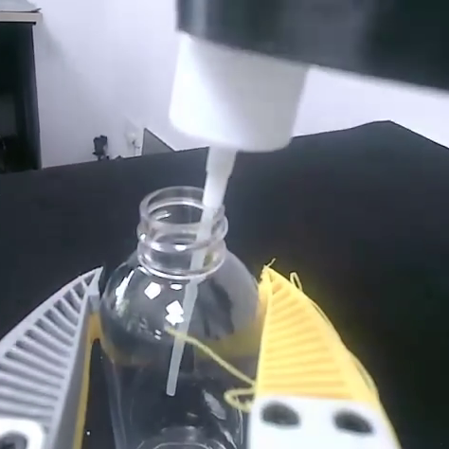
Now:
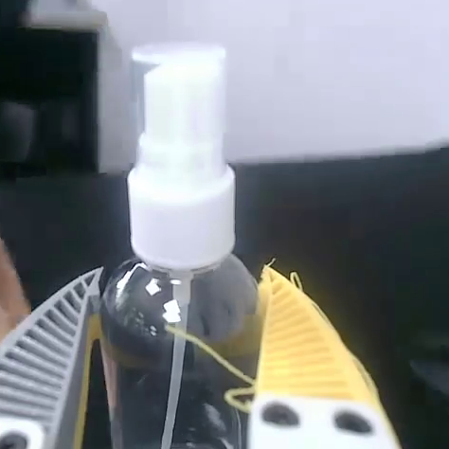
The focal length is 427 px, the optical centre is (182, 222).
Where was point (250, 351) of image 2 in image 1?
moved
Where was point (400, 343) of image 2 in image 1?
hidden
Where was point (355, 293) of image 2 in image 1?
hidden
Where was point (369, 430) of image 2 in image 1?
on the gripper
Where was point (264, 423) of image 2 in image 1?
on the gripper
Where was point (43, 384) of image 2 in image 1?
on the gripper
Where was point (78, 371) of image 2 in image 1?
on the gripper
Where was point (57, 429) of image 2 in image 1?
on the gripper
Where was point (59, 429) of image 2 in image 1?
on the gripper
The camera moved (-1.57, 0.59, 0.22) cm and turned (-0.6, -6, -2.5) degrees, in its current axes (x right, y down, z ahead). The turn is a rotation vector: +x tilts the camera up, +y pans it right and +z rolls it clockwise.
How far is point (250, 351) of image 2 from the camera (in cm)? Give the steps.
In image 1: it moved, so can't triangulate
Estimated depth: about 11.1 cm
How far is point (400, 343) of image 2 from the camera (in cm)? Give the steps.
In image 1: hidden, so can't triangulate
Estimated depth: about 35.6 cm
